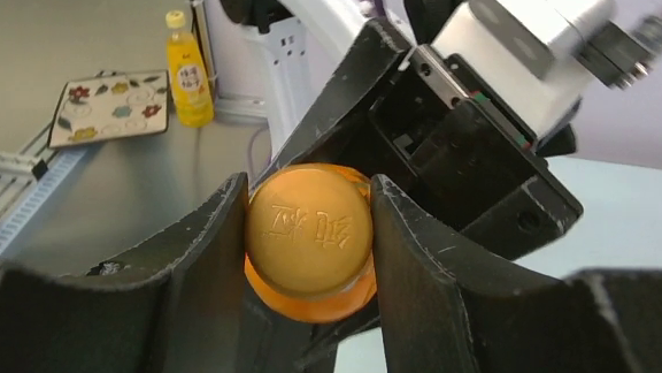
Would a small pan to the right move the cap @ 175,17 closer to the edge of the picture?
yes
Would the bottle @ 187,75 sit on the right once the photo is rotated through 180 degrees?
yes
